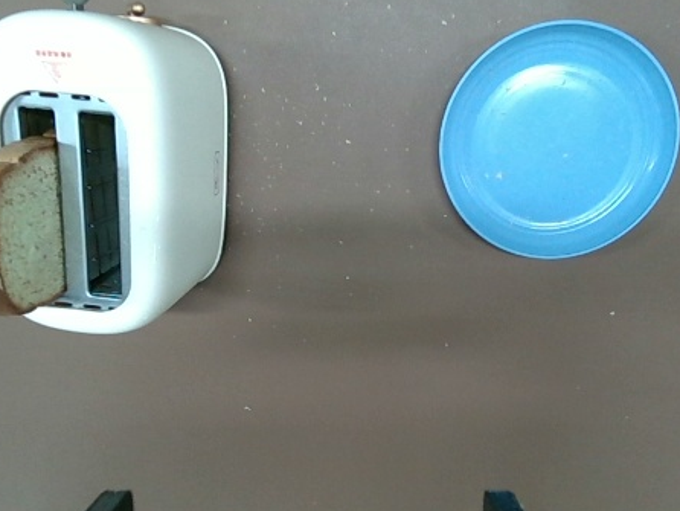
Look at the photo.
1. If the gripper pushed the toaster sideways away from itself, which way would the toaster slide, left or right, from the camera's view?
left
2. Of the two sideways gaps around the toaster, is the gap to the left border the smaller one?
yes
